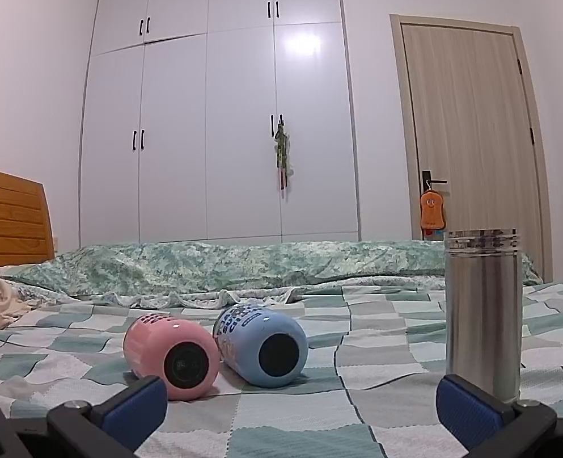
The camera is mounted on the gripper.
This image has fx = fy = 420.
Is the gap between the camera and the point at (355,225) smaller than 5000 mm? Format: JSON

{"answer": true}

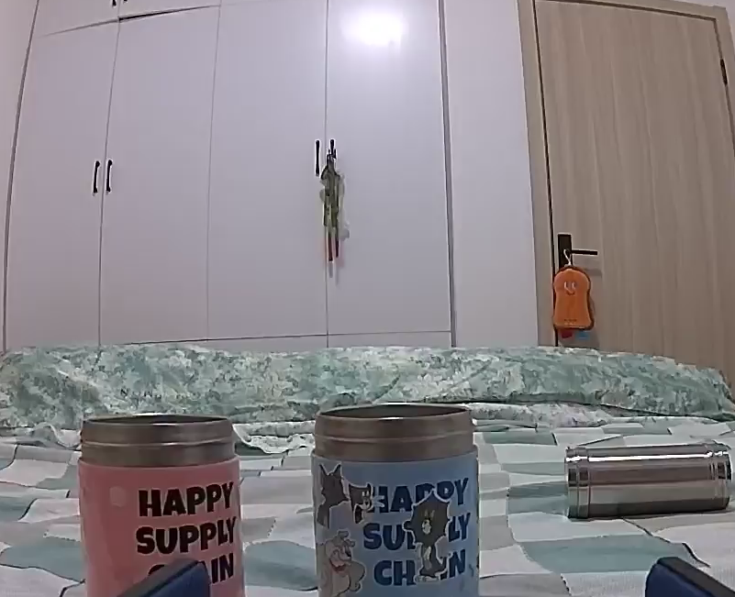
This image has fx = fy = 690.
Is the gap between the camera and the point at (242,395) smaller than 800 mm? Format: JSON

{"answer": false}

